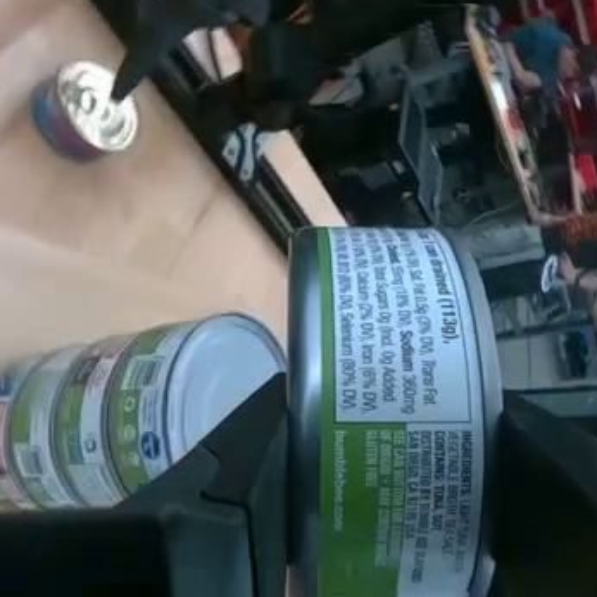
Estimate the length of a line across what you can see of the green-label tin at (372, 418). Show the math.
Physical size ≈ 3.2 cm
Edges: (289, 418), (497, 418)
Apparent size = 497 - 289 = 208 px
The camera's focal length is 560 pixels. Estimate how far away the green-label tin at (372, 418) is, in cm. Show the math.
Distance from the camera = focal length * physical size / apparent size = 560 * 3.2 / 208 = 8.6 cm
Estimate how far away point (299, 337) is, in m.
0.090
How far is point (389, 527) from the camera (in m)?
0.083
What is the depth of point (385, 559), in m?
0.084
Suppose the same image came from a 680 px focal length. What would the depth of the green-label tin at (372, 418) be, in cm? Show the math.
Distance from the camera = focal length * physical size / apparent size = 680 * 3.2 / 208 = 10.5 cm
